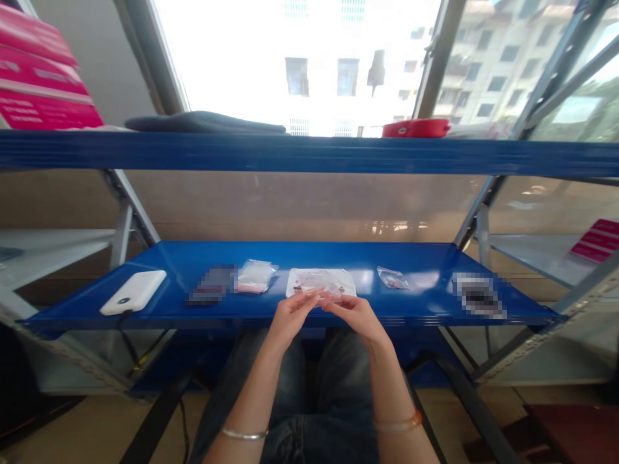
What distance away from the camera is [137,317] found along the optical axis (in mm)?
453

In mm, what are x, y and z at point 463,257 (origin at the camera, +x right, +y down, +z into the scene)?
(591, 132, 755)

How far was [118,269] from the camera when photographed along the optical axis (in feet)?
2.13

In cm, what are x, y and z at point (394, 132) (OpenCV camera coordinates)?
(11.7, -18.1, 27.7)

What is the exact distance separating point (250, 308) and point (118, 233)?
52.5cm

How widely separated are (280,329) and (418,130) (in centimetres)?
41.6

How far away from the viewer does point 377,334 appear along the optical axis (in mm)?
303

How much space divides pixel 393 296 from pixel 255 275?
753mm

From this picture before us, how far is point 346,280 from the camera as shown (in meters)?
0.54

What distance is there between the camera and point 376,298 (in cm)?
98.4

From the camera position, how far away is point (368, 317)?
12.84 inches

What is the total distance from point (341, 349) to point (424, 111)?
3.324 feet

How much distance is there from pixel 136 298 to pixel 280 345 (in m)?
0.37

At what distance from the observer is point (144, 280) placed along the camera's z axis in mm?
526

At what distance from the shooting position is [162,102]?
717mm

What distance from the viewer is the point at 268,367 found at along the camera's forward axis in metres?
0.29

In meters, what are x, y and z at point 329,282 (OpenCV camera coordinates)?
(0.052, 0.175, 0.537)
